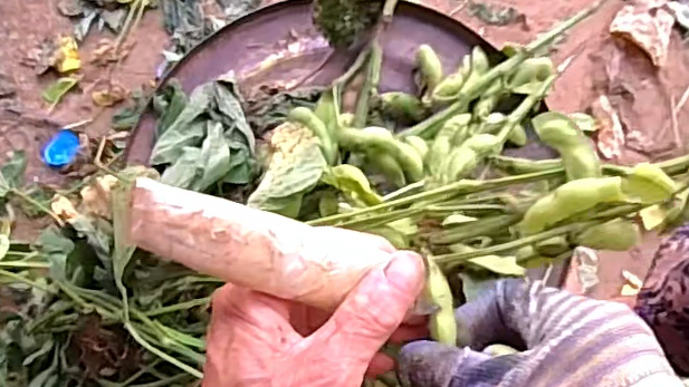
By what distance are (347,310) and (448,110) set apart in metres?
0.185

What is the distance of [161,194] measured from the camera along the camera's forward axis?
20.0 centimetres

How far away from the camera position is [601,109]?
0.761 meters

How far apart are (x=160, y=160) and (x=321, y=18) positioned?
126 mm

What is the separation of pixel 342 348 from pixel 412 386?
5.8cm

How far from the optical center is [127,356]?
1.130ft

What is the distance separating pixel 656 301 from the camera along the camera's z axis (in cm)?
42.6

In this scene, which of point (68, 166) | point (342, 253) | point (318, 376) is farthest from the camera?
point (68, 166)

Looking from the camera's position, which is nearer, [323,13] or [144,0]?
[323,13]

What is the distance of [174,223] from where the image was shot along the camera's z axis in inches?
7.91

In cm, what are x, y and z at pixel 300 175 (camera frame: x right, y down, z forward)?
(-2.5, -0.9, 33.8)

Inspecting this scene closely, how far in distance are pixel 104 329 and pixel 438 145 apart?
0.722 ft

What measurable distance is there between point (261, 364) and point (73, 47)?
26.89 inches

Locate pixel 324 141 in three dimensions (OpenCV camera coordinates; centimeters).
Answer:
(-1.4, -3.0, 37.8)

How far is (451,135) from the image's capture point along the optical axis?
1.208ft

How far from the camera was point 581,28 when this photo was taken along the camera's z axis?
0.790m

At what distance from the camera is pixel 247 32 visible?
0.420 meters

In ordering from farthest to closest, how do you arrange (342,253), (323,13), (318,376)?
(323,13) → (342,253) → (318,376)

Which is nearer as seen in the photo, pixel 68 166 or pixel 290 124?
pixel 290 124

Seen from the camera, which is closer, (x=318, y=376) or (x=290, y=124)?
(x=318, y=376)

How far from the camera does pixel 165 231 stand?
0.657 feet

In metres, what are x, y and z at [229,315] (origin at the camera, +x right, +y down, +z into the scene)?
(-0.043, 0.045, 0.225)

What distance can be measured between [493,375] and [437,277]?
48mm
